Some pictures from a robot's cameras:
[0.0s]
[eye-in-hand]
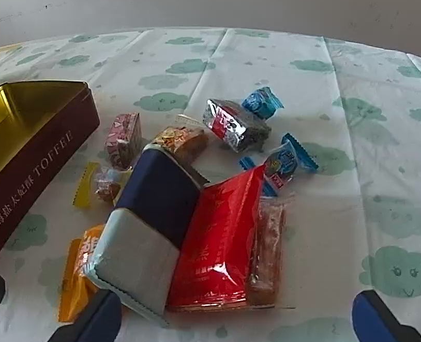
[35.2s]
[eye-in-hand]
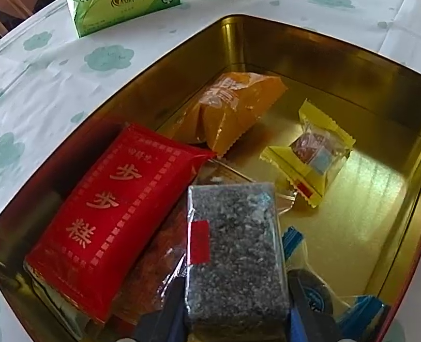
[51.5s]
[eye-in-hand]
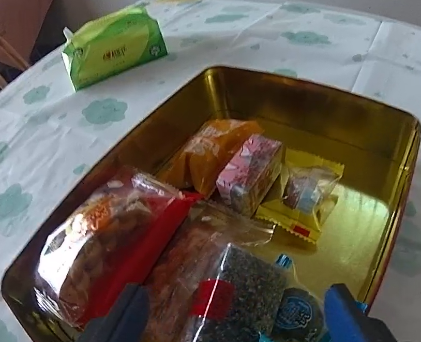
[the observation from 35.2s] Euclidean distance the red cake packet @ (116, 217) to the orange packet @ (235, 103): 0.094 m
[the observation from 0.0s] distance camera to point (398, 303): 0.176 m
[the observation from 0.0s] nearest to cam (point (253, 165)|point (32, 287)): point (32, 287)
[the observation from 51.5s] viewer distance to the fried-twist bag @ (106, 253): 0.155 m
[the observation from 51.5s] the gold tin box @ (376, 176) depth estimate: 0.212 m
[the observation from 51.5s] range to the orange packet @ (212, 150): 0.211 m
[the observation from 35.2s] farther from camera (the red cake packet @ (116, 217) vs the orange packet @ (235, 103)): the orange packet
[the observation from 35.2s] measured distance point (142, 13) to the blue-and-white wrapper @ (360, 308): 0.380 m
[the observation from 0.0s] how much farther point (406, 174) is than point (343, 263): 0.061 m
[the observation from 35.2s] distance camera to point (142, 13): 0.354 m
